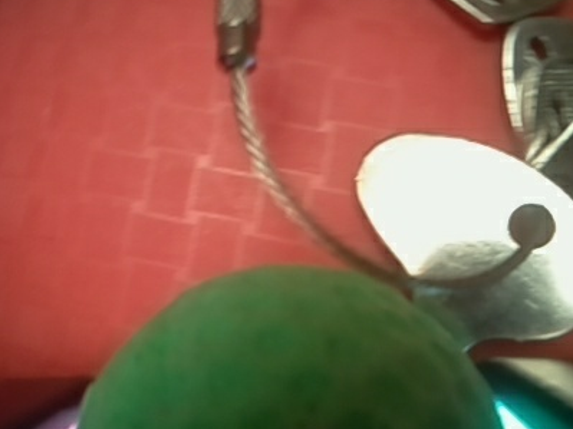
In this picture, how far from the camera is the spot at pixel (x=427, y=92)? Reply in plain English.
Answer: Somewhere near 0.069 m.
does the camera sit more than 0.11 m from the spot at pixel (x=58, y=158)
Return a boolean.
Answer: false
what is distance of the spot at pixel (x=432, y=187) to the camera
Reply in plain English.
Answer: The depth is 0.064 m.
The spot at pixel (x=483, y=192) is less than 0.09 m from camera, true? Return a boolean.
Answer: true
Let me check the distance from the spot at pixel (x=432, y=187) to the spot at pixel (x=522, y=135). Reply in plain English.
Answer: roughly 0.015 m
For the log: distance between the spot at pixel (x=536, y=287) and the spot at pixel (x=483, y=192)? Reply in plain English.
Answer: They're about 0.014 m apart.
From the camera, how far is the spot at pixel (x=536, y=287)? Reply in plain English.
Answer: 0.061 m from the camera.
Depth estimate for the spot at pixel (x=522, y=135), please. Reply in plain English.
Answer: It's about 0.066 m away.
